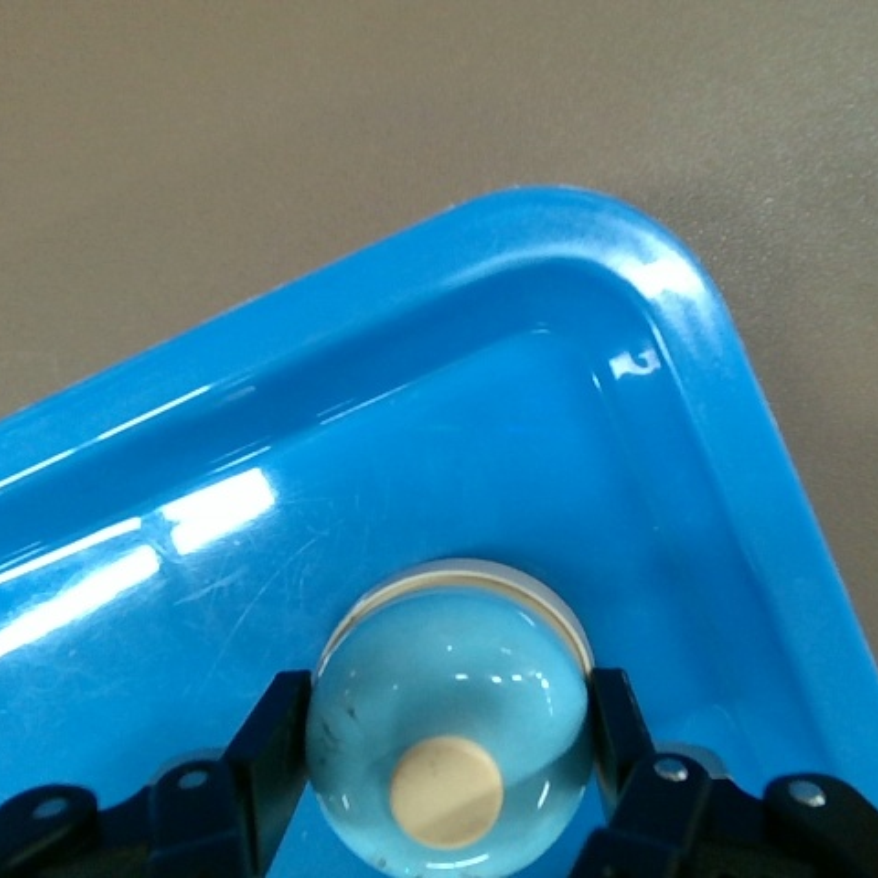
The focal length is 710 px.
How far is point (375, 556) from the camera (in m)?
0.165
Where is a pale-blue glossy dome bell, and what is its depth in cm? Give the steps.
Position in the image: (450, 705)
Opposite edges: (308, 717), (588, 717)
Size in the image = 588 − 308 = 280 px
Actual size ≈ 5.4 cm
Distance from the camera = focal length × actual size / size in the image = 710 × 5.4 / 280 = 13.7 cm
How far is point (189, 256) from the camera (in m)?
0.168
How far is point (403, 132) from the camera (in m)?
0.163
